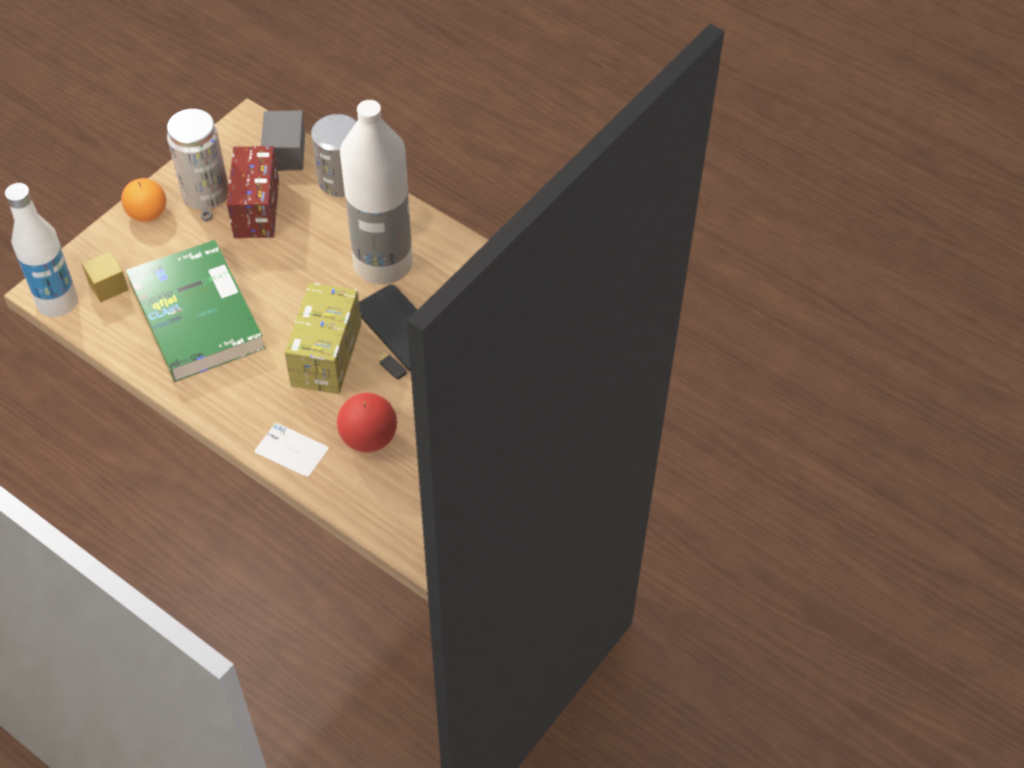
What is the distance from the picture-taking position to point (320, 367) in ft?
6.86

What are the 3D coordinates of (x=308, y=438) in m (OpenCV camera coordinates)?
(-0.277, 0.074, 2.093)

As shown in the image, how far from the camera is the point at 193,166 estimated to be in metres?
2.25

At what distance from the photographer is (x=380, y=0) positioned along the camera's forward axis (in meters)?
3.93

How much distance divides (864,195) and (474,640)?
1.84 meters

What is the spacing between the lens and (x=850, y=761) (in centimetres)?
275.4

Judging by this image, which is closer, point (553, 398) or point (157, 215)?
point (553, 398)

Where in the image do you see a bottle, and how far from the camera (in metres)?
[40, 256], 2.107 metres

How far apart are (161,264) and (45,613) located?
60.3cm

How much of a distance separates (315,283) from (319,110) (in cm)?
164.5

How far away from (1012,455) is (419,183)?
1.44m

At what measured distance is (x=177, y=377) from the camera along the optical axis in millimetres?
2145

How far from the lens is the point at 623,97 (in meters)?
3.73

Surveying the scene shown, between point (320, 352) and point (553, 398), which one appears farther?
point (320, 352)

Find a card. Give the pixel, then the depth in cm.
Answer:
(291, 449), 208.2 cm

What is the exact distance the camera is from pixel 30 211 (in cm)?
206.1

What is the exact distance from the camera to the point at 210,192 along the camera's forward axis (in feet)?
7.55

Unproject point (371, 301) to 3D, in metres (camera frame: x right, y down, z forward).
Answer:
(-0.203, -0.119, 2.223)

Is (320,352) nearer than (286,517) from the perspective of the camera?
Yes
